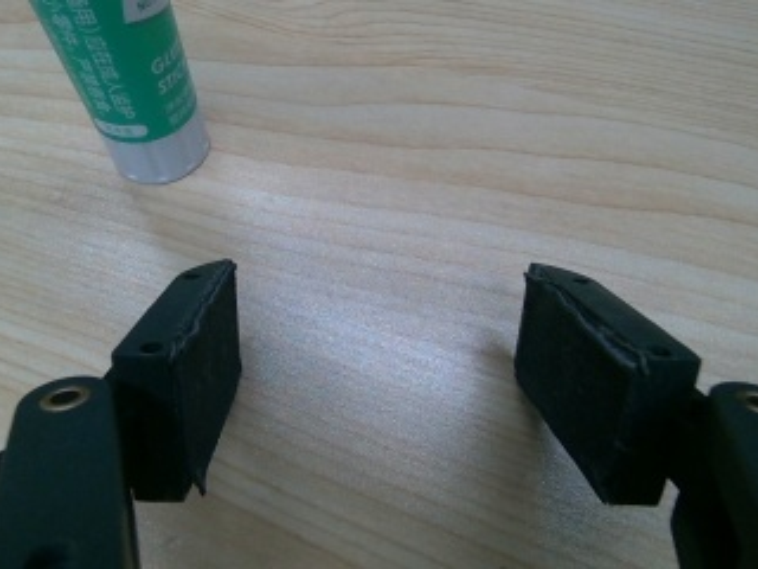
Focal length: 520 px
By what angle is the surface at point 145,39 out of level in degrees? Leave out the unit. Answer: 89
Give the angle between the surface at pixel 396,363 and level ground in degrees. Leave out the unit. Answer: 0
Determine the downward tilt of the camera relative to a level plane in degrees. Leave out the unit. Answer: 60
